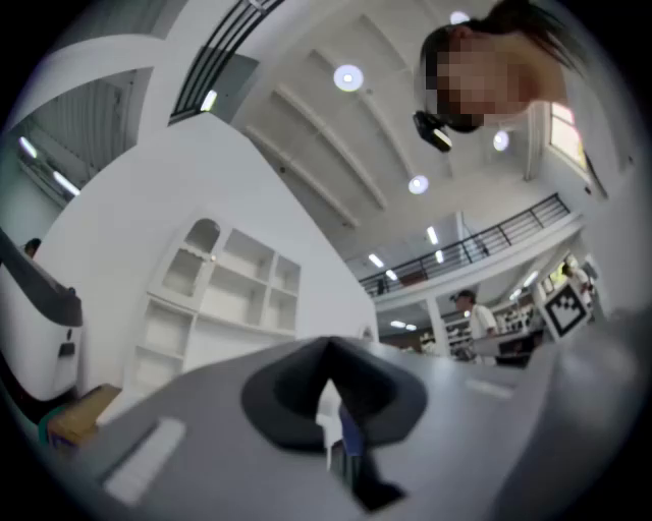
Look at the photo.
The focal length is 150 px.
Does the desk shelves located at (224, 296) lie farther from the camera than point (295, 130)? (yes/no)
no
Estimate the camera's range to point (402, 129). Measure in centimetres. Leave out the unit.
353.5
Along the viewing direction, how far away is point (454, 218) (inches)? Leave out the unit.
195.6
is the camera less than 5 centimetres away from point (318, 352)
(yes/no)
no
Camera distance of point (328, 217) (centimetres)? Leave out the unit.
614.6
